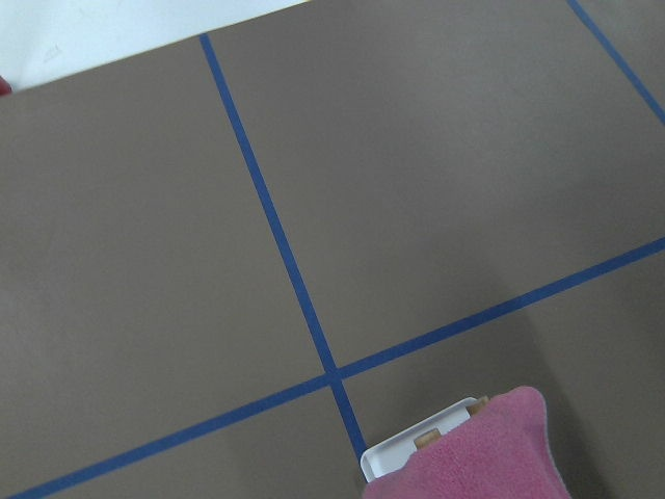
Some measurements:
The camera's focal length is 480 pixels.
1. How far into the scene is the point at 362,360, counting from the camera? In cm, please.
40.1
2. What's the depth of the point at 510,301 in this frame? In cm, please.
41.7
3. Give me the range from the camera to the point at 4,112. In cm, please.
49.8
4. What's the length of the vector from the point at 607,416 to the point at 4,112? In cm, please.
63.2
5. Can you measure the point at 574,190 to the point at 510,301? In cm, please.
13.0
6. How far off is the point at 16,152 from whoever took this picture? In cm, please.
48.1
